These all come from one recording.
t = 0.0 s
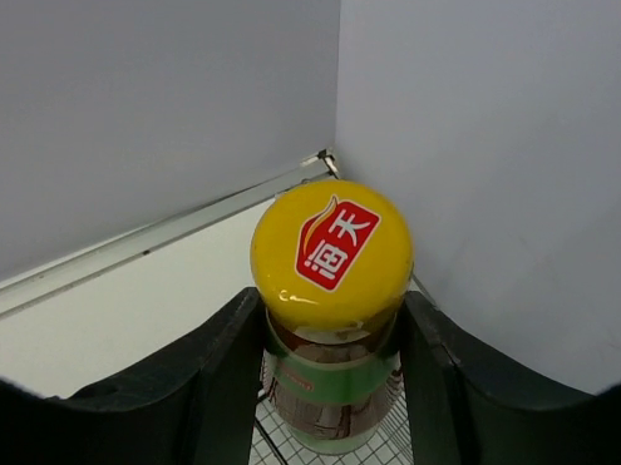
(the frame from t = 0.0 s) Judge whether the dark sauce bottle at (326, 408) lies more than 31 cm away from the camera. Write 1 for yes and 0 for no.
0
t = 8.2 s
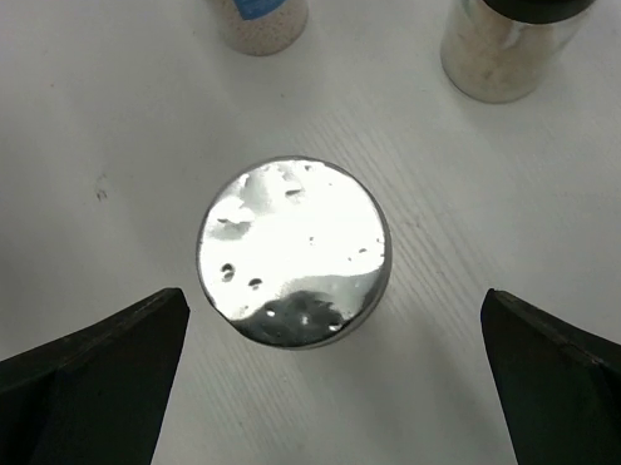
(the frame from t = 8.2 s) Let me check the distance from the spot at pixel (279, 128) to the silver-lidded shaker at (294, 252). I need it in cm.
Roughly 17.7 cm
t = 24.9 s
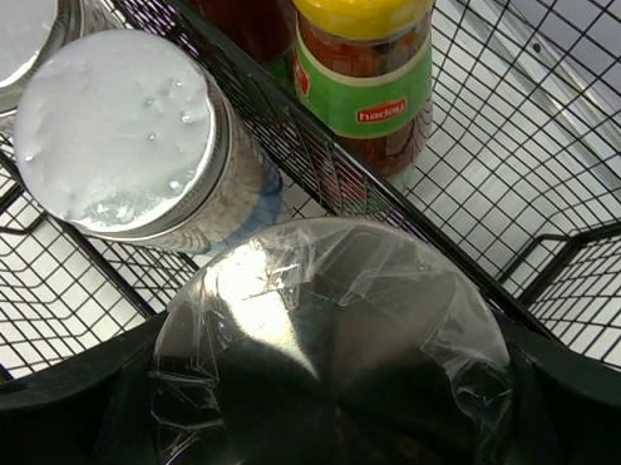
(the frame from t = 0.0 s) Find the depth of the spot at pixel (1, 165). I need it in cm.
Roughly 41.9 cm
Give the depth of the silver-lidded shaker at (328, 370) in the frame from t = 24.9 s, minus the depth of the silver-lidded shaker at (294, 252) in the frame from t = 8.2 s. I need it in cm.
-5.9 cm
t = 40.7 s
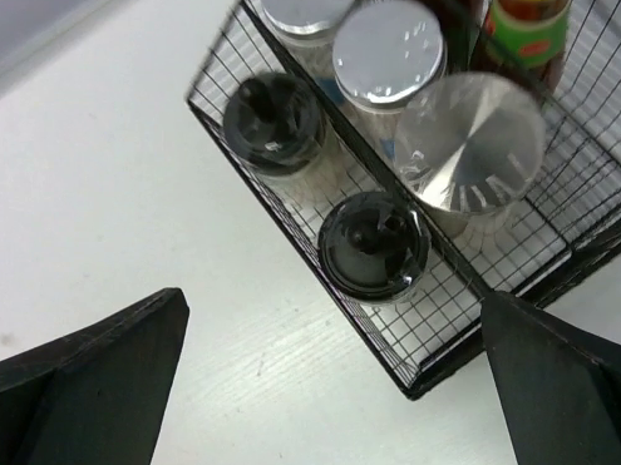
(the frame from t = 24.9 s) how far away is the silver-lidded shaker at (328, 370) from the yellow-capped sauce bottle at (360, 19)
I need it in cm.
Roughly 6.4 cm
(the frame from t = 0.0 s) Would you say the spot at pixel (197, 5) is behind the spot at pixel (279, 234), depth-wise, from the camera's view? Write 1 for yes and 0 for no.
1
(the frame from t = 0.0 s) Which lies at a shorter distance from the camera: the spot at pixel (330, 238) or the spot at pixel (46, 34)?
The spot at pixel (330, 238)
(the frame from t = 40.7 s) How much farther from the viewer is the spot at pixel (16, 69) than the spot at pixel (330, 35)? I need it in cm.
Roughly 30.8 cm
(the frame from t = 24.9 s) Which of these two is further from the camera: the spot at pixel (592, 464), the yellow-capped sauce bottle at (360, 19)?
The yellow-capped sauce bottle at (360, 19)
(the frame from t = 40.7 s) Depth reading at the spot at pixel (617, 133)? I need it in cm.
Roughly 37.7 cm
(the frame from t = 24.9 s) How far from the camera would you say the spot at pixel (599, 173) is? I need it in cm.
Roughly 30.3 cm
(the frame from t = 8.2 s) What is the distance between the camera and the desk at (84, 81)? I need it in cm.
Roughly 32.5 cm
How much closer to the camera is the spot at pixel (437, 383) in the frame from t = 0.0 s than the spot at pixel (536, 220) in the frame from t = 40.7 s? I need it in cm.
28.9 cm
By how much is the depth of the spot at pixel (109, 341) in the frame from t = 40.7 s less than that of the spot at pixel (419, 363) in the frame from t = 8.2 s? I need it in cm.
16.9 cm
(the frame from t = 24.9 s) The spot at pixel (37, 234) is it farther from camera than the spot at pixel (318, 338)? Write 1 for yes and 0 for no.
1
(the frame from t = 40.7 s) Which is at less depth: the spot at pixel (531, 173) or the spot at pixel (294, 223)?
The spot at pixel (531, 173)
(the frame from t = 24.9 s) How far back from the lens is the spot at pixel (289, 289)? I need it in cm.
Roughly 8.8 cm
